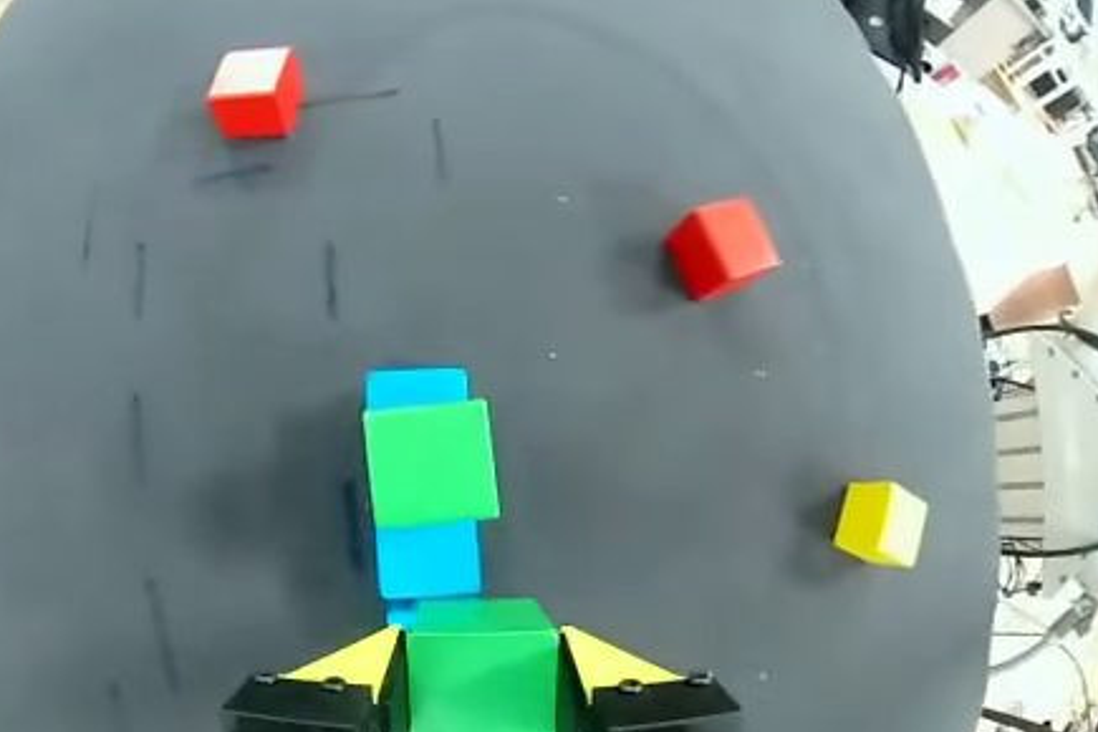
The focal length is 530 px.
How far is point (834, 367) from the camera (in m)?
0.208
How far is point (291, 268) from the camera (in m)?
0.187
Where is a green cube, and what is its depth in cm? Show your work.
Pixel: (432, 465)
Endpoints: (370, 471), (493, 458)
Size in pixels = sqrt((493 - 370)^2 + (471 - 458)^2) = 124 px
True size ≈ 3.0 cm
Depth = focal length * true size / size in pixels = 530 * 3.0 / 124 = 12.8 cm
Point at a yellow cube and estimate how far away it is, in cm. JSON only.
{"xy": [879, 521], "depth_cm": 17.4}
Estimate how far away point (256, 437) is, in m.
0.180
